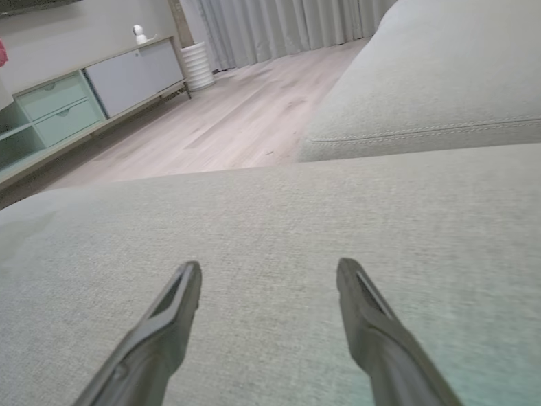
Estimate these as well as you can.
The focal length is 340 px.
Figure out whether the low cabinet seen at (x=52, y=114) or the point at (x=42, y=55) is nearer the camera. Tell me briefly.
The low cabinet seen at (x=52, y=114) is closest.
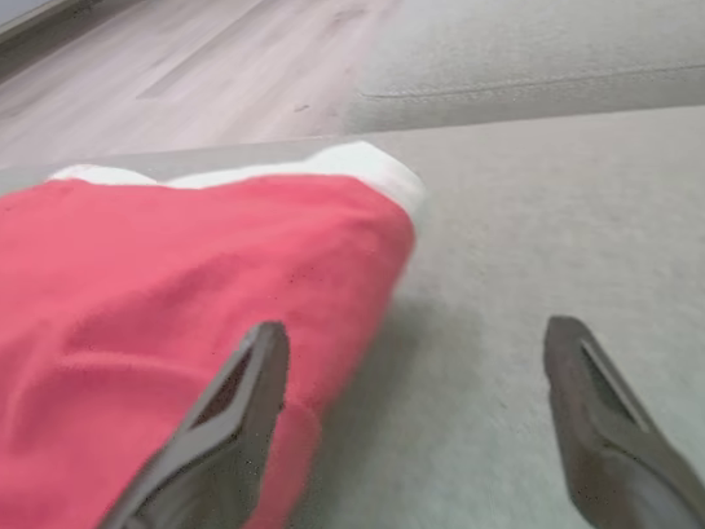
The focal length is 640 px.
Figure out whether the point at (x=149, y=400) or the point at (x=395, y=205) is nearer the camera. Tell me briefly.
The point at (x=149, y=400) is closest.
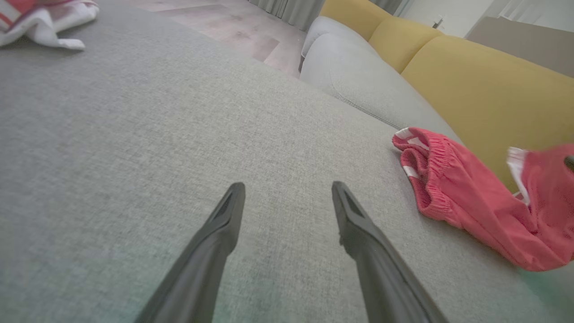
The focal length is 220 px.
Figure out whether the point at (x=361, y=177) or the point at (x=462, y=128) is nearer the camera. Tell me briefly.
The point at (x=361, y=177) is closest.
